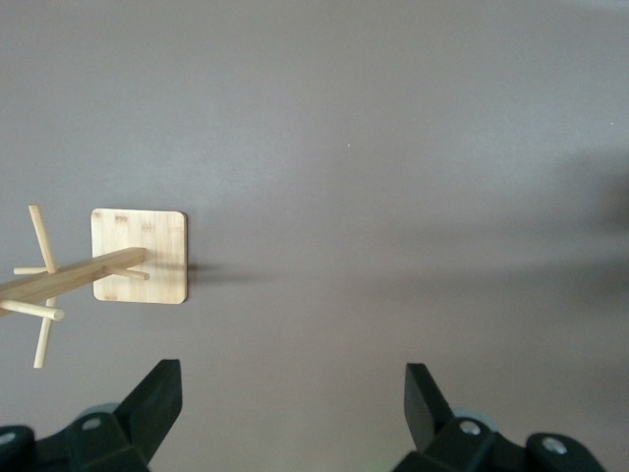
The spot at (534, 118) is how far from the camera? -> 24.6 inches
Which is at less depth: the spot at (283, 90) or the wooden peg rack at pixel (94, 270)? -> The wooden peg rack at pixel (94, 270)
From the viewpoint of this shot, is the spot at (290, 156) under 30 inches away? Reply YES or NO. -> YES
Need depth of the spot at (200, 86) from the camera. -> 24.7 inches
